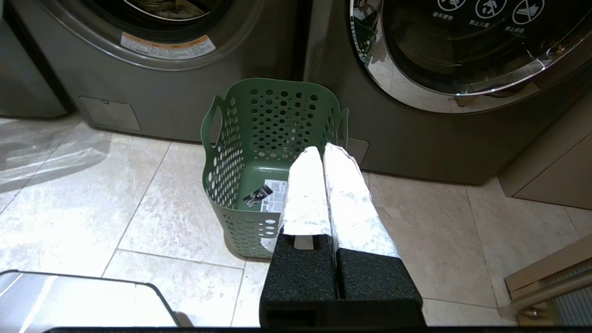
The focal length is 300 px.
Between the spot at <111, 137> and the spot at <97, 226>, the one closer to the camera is the spot at <97, 226>.
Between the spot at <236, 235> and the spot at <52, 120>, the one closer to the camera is the spot at <236, 235>.
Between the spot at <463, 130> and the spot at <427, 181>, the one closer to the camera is the spot at <463, 130>.
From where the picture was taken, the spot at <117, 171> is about 36.0 inches away.
